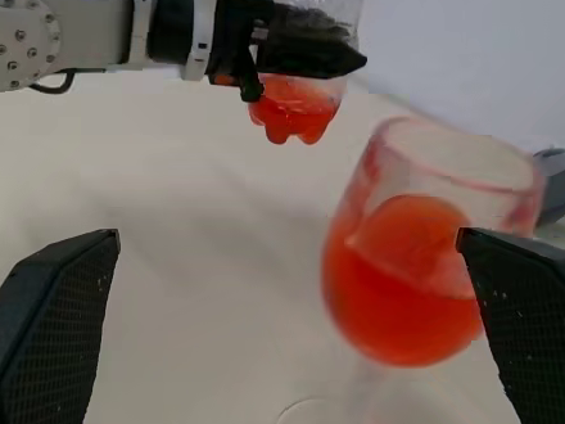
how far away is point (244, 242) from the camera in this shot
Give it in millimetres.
427 millimetres.
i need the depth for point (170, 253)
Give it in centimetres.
39.2 centimetres.
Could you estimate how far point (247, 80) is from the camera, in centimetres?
32.3 centimetres.
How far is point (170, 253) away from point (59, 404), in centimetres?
32.7 centimetres.
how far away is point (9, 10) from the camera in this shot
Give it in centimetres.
23.6 centimetres.
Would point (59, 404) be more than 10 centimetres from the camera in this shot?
No.
